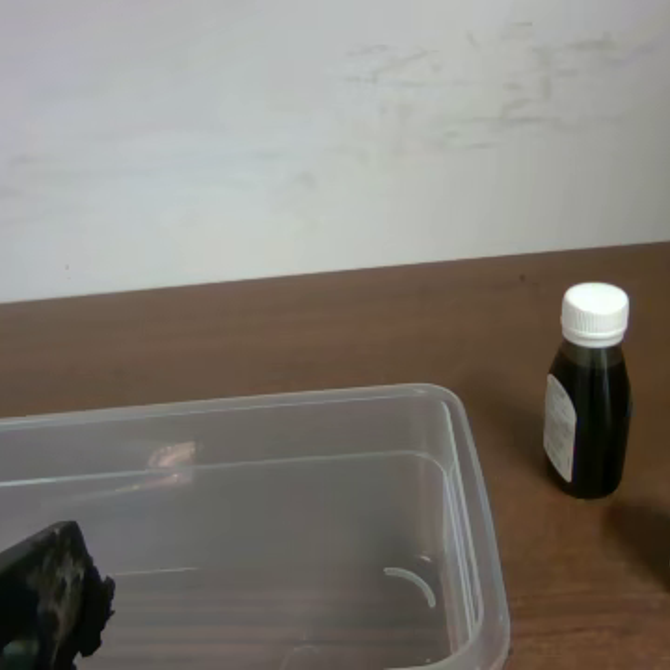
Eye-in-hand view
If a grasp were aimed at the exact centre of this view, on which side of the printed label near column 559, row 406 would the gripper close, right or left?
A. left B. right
A. left
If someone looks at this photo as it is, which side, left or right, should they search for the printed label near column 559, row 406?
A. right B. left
A. right
